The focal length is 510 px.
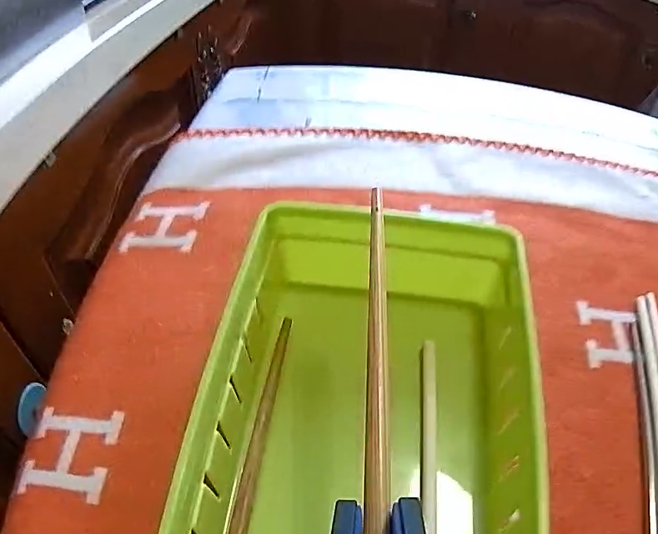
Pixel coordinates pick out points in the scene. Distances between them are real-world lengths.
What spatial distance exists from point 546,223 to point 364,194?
11.6 cm

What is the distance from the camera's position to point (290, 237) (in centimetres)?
24.6

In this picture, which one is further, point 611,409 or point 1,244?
point 1,244

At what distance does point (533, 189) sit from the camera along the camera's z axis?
0.330m

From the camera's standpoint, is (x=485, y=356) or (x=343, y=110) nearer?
(x=485, y=356)

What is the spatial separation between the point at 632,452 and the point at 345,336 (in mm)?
146

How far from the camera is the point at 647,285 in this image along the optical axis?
268mm

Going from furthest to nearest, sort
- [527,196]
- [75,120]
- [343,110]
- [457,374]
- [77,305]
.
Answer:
[343,110]
[77,305]
[527,196]
[75,120]
[457,374]

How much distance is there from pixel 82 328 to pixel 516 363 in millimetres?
211

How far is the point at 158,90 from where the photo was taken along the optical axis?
1.471 ft

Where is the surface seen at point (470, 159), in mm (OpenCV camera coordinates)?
(98, -80, 352)

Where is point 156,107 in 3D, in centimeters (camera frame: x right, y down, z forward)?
(-16.2, -15.8, 45.5)

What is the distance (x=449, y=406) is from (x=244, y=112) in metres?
0.305

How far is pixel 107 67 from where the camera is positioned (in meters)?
0.321

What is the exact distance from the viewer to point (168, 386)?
0.221 metres

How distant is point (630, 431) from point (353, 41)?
0.883 m

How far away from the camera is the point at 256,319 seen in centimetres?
21.7

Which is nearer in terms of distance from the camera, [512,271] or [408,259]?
[512,271]

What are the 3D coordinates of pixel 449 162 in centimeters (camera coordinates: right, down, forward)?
(8.2, -7.5, 34.9)

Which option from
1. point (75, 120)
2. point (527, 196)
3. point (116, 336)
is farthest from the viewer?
point (527, 196)

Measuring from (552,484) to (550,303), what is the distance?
0.342ft

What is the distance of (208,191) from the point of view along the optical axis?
0.325m

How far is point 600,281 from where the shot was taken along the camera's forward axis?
0.882ft
